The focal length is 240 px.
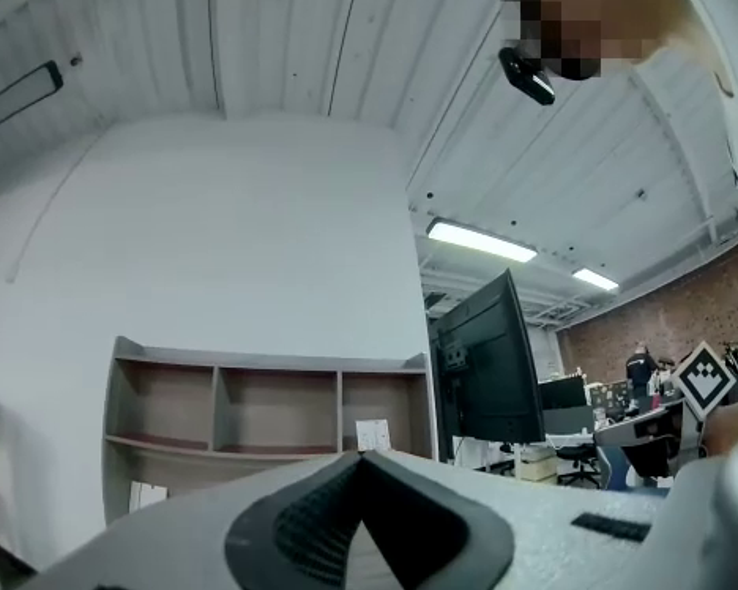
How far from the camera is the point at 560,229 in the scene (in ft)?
7.92

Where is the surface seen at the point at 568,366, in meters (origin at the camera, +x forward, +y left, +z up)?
(4.044, -4.199, -1.333)

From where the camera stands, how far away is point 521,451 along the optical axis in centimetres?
213.4

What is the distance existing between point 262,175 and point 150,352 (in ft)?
2.82

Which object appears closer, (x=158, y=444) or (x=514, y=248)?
(x=158, y=444)

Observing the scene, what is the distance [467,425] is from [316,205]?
1.24 meters

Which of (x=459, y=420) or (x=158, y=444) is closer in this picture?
(x=158, y=444)

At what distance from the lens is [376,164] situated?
1244 mm

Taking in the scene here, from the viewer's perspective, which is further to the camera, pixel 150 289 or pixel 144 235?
pixel 144 235

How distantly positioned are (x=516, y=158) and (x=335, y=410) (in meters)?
2.28

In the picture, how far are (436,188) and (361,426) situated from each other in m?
2.07

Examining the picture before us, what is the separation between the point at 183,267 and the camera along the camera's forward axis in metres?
0.71

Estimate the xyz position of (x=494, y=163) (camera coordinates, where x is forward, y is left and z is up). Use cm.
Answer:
(180.2, -103.3, 111.9)

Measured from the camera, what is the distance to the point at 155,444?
37.2 centimetres

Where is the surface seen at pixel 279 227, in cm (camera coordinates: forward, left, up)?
(88.7, 33.9, 26.6)

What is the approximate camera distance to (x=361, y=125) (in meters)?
1.43

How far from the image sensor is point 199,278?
712 millimetres

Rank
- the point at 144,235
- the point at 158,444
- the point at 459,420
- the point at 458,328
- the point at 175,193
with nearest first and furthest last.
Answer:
the point at 158,444 → the point at 144,235 → the point at 175,193 → the point at 459,420 → the point at 458,328

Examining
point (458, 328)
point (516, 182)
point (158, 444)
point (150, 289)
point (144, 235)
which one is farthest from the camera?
point (516, 182)

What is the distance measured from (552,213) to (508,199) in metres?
0.61

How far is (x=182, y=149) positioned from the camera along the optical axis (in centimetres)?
97.9

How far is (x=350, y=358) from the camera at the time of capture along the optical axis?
71.8 centimetres

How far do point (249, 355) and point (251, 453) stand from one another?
0.28m
